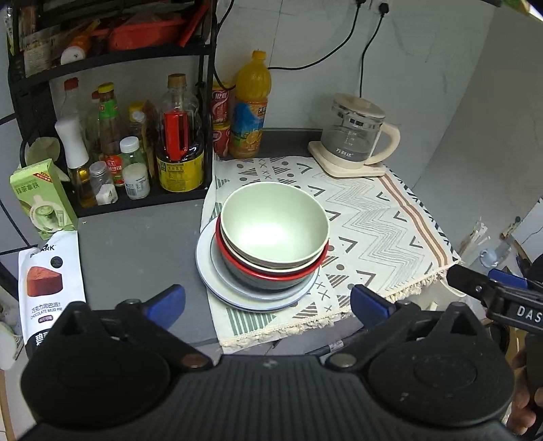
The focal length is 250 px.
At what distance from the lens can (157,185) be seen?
524 mm

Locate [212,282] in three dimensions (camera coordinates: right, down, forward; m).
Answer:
(-0.085, 0.084, 0.365)

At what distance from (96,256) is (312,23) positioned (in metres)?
0.731

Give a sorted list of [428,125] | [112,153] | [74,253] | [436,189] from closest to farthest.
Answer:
[74,253] → [112,153] → [428,125] → [436,189]

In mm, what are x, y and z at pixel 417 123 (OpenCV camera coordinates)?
(648, -444, 901)

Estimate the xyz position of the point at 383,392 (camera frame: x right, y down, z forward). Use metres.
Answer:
(0.027, 0.039, 0.045)

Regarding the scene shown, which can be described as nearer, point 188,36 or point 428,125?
point 188,36

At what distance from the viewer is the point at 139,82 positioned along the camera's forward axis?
0.461m

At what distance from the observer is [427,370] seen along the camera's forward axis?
48mm

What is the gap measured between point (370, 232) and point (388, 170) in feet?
1.111

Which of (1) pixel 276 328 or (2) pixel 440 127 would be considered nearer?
(1) pixel 276 328

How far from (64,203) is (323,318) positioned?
21.07 inches

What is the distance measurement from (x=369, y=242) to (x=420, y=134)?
0.783 meters

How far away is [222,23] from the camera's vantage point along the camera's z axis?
434 mm

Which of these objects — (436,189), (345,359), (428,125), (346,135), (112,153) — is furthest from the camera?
(436,189)

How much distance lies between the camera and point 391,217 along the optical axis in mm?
608

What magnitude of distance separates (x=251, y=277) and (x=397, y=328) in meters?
0.267

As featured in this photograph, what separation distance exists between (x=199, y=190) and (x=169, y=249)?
0.148 meters

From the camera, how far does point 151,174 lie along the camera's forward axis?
0.499 meters

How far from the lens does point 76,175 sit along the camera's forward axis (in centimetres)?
39.7

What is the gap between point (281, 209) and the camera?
1.363ft

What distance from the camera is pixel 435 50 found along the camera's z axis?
2.015ft

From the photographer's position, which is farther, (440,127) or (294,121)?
(440,127)
